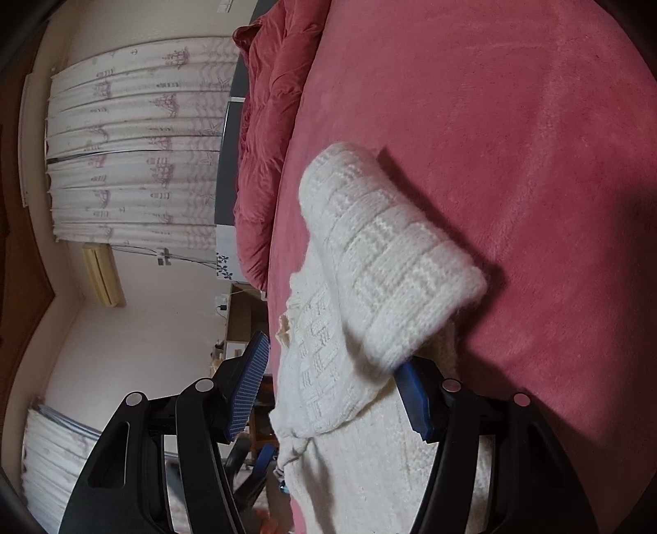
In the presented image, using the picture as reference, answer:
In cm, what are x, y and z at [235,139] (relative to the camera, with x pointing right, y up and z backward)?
(-63.5, 91.4, -147.1)

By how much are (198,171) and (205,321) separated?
160.3 centimetres

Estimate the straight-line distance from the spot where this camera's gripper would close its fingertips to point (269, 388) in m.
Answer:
1.746

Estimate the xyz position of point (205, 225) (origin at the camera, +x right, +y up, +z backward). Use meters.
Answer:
(-1.007, 0.395, -1.858)

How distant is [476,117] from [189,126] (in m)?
1.906

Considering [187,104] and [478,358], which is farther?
[187,104]

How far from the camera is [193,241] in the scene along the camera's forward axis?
191.8cm

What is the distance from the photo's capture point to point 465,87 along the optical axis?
0.101m

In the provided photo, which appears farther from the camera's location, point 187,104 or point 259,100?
point 187,104

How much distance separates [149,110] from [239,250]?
135.1 centimetres

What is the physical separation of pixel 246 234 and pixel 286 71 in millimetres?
737

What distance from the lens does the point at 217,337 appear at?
2.371 m

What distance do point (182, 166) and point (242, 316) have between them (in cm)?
142.1

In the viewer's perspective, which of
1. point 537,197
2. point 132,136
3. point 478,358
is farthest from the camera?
point 132,136

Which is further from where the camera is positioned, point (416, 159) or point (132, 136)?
point (132, 136)

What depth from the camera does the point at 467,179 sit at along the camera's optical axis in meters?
0.110

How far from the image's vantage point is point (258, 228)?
107.3 centimetres

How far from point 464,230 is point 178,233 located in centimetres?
220.2

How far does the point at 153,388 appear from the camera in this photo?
1700 millimetres

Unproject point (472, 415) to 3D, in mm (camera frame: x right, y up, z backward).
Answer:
(45, -44, -61)

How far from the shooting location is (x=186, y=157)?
1.489 m

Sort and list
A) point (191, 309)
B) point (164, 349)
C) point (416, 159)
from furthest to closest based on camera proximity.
point (191, 309) → point (164, 349) → point (416, 159)

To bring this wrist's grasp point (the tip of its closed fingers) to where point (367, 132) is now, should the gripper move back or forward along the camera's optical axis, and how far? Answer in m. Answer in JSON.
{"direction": "forward", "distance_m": 0.095}

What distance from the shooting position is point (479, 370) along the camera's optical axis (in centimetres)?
9.6

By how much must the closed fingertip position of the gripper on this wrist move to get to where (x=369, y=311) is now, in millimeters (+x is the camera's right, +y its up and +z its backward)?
(16, 20, 21)

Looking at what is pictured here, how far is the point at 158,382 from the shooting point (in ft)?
5.801

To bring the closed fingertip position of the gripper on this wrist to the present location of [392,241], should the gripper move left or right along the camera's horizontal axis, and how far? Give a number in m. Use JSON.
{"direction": "right", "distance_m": 0.026}
